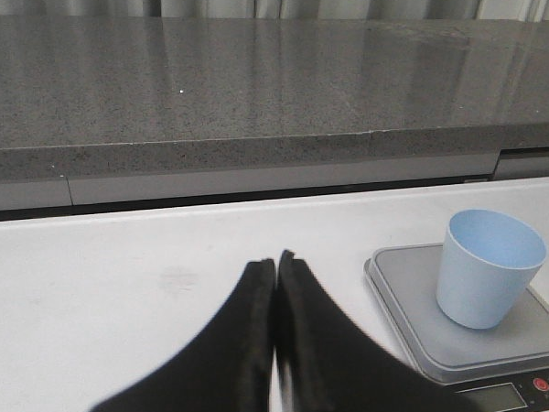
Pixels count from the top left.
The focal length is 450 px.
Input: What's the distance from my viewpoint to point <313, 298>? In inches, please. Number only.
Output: 3.9
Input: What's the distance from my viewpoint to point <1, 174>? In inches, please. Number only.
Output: 19.7
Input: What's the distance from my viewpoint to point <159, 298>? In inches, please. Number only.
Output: 17.8
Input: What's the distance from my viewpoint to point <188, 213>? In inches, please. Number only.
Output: 22.3
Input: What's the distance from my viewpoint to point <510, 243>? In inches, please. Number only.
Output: 15.4
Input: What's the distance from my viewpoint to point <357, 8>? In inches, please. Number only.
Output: 44.2
